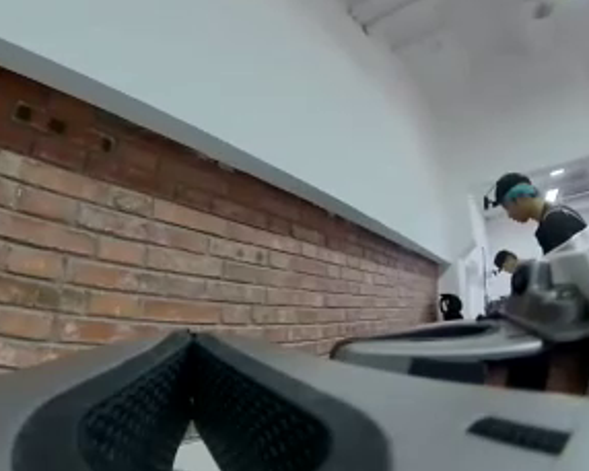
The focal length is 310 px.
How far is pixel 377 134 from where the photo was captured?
1.67 meters

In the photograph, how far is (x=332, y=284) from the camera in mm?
1351

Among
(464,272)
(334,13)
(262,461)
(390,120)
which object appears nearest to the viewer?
(262,461)

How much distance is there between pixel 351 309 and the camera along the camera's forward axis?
1481mm

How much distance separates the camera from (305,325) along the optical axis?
3.819 ft

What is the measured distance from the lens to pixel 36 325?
1.460ft

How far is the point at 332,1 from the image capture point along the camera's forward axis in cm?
160.5

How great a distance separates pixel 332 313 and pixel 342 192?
19.44 inches

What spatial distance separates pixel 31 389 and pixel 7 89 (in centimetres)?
68.6

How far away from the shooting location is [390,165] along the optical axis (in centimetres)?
176.0

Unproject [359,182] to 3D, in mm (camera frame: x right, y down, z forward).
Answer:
(277, -219, 1352)

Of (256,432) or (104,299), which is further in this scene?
(104,299)

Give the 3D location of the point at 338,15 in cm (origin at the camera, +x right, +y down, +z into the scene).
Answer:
(33.8, -125.7, 161.7)

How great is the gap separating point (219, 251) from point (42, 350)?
0.51 metres

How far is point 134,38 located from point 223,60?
277 mm

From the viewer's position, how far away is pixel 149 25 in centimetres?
54.7

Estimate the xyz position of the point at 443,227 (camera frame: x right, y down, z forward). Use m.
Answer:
(1.309, -0.046, 2.819)

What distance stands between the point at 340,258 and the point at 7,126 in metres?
1.31

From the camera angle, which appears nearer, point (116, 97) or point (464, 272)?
point (116, 97)

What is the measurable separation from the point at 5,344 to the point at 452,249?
333.8 centimetres

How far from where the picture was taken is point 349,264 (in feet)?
4.92

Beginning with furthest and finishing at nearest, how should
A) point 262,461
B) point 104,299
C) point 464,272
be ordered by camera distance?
1. point 464,272
2. point 104,299
3. point 262,461

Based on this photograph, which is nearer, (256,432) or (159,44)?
(256,432)
